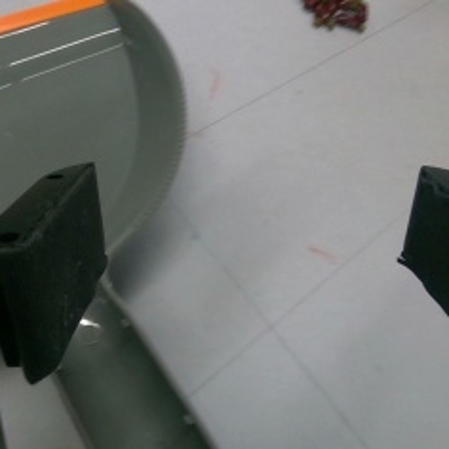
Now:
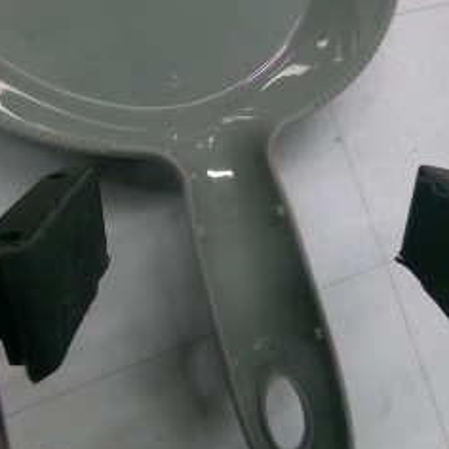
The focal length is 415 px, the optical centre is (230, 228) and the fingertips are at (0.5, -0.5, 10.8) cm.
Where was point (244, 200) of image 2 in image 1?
[102, 323]
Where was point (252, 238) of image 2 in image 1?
[115, 354]
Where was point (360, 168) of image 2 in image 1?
[222, 254]
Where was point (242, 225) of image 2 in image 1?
[105, 345]
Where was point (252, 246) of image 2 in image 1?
[117, 361]
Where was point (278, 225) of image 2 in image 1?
[130, 338]
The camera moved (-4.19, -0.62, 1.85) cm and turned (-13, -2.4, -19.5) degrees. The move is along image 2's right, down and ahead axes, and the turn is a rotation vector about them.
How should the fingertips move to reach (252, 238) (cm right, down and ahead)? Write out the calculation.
In image 1: (115, 354)
Lens distortion: small
Without the rotation = (115, 354) rotated by (13, 2.4, 19.5) degrees = (118, 217)
Shift in x = 118 - 252 = -134 px
Pixels from centre = 118 - 230 = -112 px
Depth = (focal length · move right - pixels from centre · move ahead) / shift = (415 · (-4.19) - (-112) · 1.85) / (-134) = (-1738.85 - (-207.2)) / (-134) = -1531.65 / (-134) = 11.4 cm
Right of the camera = (x - centre x) · depth / focal length = (252 - 230) · 11.4 / 415 = 0.6 cm
Down from the camera = (y - centre y) · depth / focal length = (238 - 228) · 11.4 / 415 = 0.3 cm
Offset = (right, down, depth) - fingertips = (0.6, 0.3, 11.4) - (0.5, -0.5, 10.8) = (0.1, 0.8, 0.6) cm
Between the fingers? yes
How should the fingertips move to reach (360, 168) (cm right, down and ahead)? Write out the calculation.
In image 1: (222, 254)
Lens distortion: small
Without the rotation = (222, 254) rotated by (13, 2.4, 19.5) degrees = (247, 160)
Shift in x = 247 - 360 = -113 px
Pixels from centre = 247 - 230 = 17 px
Depth = (focal length · move right - pixels from centre · move ahead) / shift = (415 · (-4.19) - 17 · 1.85) / (-113) = (-1738.85 - 31.45) / (-113) = -1770.3 / (-113) = 15.7 cm
Right of the camera = (x - centre x) · depth / focal length = (360 - 230) · 15.7 / 415 = 4.9 cm
Down from the camera = (y - centre y) · depth / focal length = (168 - 228) · 15.7 / 415 = -2.3 cm
Offset = (right, down, depth) - fingertips = (4.9, -2.3, 15.7) - (0.5, -0.5, 10.8) = (4.4, -1.8, 4.9) cm
Between the fingers? no
